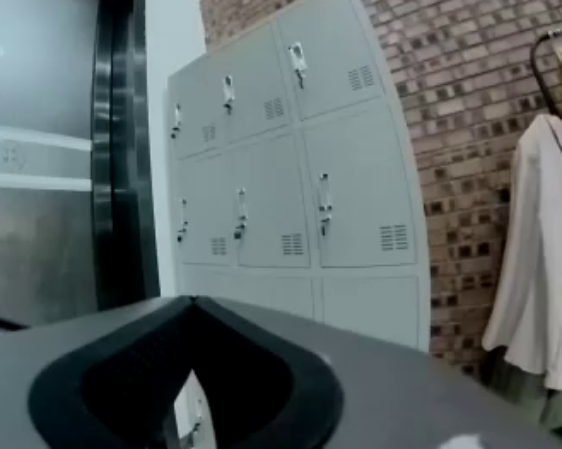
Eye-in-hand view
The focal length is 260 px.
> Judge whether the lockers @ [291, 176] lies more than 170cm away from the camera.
No.
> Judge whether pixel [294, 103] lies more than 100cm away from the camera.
No.
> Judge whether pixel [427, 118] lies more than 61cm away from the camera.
Yes.
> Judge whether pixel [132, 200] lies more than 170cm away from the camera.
No.
